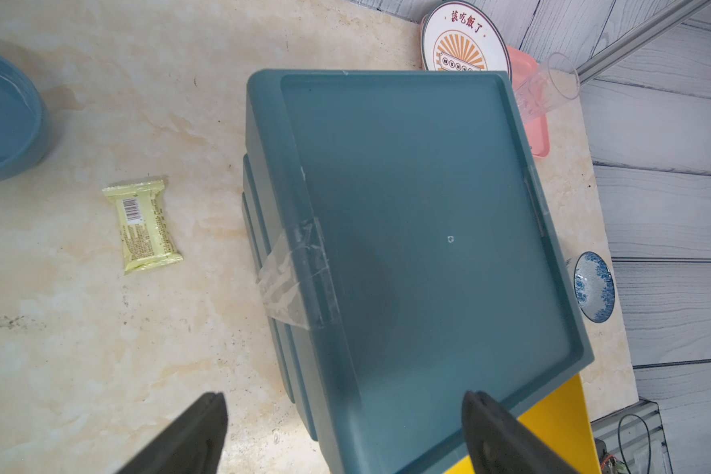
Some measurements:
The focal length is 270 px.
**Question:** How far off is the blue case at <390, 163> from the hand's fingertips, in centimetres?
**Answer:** roughly 11.3 centimetres

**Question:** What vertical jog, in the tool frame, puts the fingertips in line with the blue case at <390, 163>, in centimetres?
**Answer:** In the tool frame, the vertical correction needed to align with the blue case at <390, 163> is 5.8 centimetres up.

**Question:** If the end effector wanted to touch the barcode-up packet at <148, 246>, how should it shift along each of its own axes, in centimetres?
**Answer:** Go 19.6 centimetres to the left, 4.1 centimetres down and 19.0 centimetres forward.

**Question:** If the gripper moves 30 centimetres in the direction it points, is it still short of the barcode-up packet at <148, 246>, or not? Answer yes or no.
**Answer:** No

